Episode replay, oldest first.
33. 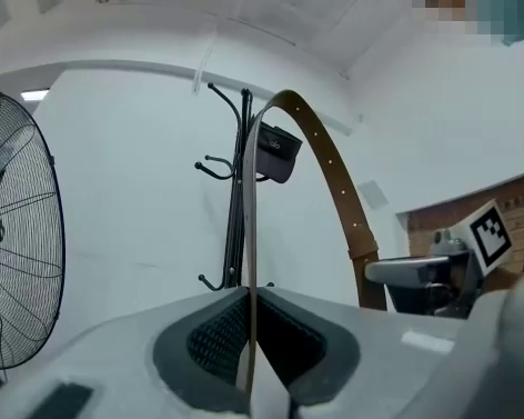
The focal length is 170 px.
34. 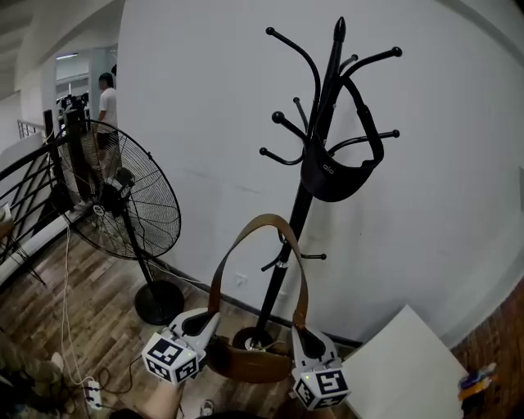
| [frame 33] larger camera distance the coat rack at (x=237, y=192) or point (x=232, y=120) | Point (x=232, y=120) |
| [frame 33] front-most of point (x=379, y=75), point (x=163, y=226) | Point (x=163, y=226) |
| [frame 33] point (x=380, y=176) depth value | 121 cm |
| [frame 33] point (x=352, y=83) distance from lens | 151 cm |
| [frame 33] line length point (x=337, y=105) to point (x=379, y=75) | 58 cm |
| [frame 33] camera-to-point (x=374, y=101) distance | 128 cm |
